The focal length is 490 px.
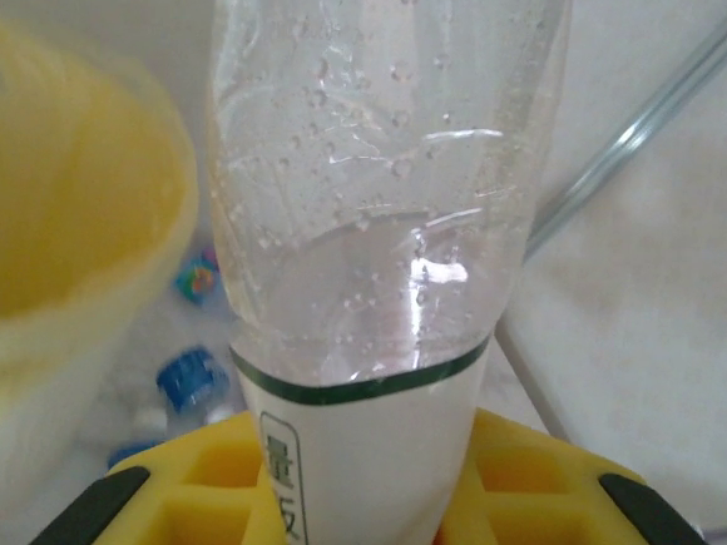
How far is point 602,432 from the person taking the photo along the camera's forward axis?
81.0 cm

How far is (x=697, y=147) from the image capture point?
71.9cm

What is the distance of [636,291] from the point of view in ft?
2.57

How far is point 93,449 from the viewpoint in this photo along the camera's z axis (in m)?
0.46

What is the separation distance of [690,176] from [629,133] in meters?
0.12

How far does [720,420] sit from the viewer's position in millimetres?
672

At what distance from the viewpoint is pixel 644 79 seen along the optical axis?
70.9 centimetres

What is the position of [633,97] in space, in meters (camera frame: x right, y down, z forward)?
(0.410, -0.267, 0.731)

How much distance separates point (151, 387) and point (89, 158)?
266 millimetres

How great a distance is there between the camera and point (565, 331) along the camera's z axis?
882mm

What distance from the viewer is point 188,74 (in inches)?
19.31

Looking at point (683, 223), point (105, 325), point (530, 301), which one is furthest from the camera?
point (530, 301)

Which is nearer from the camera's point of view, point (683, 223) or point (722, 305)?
point (722, 305)

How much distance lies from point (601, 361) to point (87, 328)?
0.80 meters

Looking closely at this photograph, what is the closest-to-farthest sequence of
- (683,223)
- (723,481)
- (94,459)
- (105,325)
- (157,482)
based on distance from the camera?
(157,482) → (105,325) → (94,459) → (723,481) → (683,223)

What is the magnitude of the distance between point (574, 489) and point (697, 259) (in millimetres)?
800

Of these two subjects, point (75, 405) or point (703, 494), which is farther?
point (703, 494)

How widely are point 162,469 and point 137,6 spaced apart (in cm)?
47.9

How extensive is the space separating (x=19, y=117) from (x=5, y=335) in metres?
0.24

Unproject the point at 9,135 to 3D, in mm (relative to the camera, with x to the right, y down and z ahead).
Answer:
(-270, -104, 372)

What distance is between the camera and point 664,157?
29.81 inches

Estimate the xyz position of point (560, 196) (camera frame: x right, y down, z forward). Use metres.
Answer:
(0.356, -0.138, 0.876)

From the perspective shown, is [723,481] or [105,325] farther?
[723,481]
